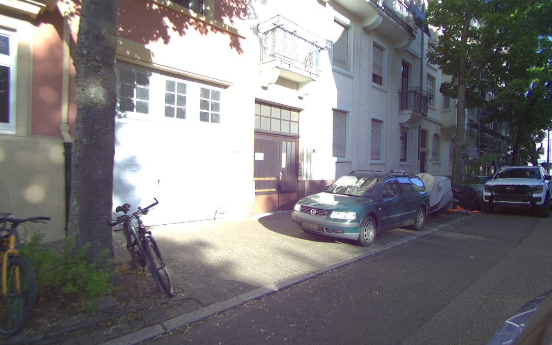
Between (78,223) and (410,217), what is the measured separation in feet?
23.8

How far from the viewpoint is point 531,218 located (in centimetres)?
1044

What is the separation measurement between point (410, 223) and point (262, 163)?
447 centimetres

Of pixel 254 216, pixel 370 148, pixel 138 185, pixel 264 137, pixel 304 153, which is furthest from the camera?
pixel 370 148

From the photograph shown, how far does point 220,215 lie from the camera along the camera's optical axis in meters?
8.62

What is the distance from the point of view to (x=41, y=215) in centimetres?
301

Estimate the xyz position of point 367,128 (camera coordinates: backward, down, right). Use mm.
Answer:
(-13474, -1846, 3978)

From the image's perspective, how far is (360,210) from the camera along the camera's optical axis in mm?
6157

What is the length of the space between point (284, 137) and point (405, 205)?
14.5 ft

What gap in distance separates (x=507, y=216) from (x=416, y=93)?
701cm

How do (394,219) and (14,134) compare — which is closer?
(14,134)

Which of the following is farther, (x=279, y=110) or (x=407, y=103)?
(x=407, y=103)

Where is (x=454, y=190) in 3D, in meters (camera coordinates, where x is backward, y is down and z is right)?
(-10.85, 0.59, 6.17)

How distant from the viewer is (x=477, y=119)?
87.9 ft

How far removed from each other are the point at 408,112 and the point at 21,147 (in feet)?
52.5

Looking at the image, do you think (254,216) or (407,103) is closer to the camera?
(254,216)

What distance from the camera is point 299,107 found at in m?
10.7

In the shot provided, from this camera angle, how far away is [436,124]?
64.6 ft

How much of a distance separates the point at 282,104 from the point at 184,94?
3498mm

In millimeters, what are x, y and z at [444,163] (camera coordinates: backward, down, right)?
(-21033, -594, 11309)

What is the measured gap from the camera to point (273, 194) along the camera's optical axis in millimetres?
9994

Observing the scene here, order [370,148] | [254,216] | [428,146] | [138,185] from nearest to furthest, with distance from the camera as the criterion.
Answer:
1. [138,185]
2. [254,216]
3. [370,148]
4. [428,146]

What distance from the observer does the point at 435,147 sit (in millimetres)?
20315
